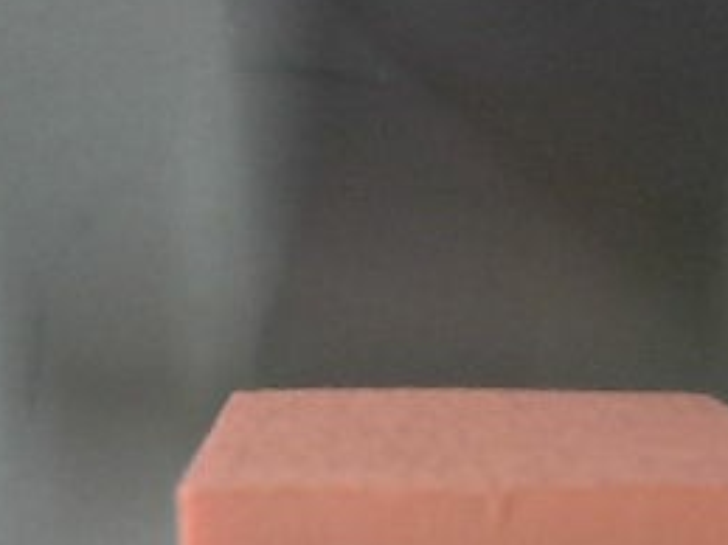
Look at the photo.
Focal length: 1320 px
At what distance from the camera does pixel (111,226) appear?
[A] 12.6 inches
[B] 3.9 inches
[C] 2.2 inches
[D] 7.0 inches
D

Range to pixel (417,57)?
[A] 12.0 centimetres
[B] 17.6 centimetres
B

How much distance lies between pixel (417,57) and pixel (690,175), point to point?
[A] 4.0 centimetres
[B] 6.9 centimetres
A

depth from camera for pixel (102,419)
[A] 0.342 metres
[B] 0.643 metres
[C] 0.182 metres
C

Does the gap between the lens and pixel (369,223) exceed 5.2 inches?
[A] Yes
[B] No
A

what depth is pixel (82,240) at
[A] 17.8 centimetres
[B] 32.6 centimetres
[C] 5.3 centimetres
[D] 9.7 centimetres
A

